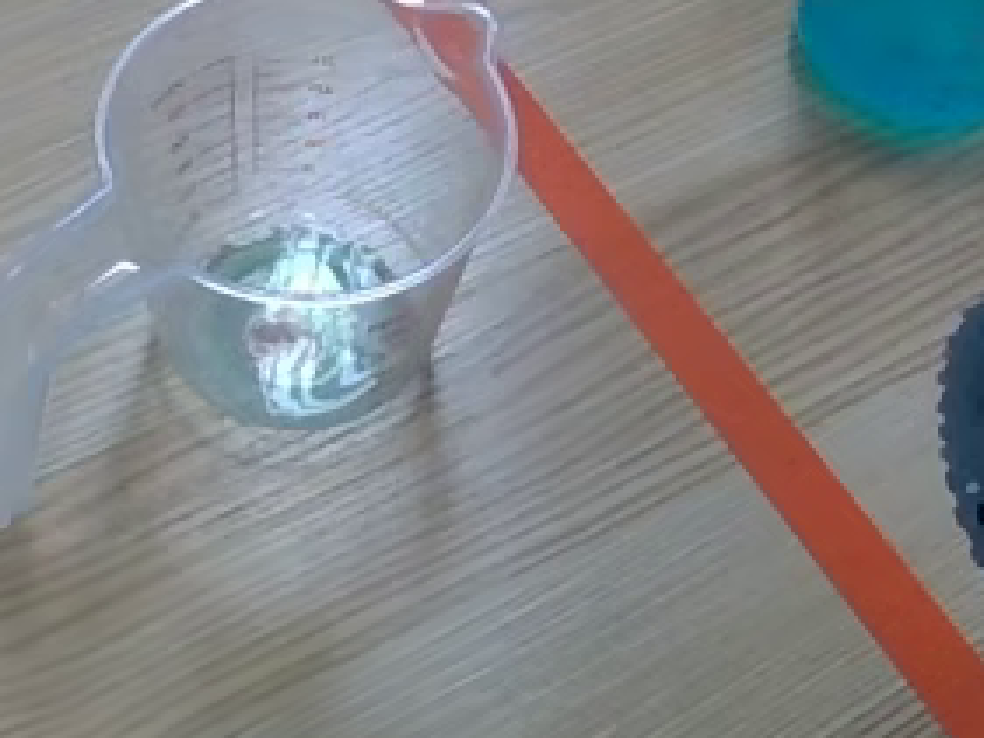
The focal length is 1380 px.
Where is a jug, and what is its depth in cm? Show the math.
Position in the image: (299, 134)
Endpoints: (160, 17), (284, 426)
Size in the image = sqrt((284 - 160)**2 + (426 - 17)**2) = 427 px
Actual size ~ 10.7 cm
Depth = focal length * actual size / size in the image = 1380 * 10.7 / 427 = 34.6 cm
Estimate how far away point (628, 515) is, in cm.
35.3
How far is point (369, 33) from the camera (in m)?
0.334
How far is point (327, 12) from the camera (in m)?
0.332
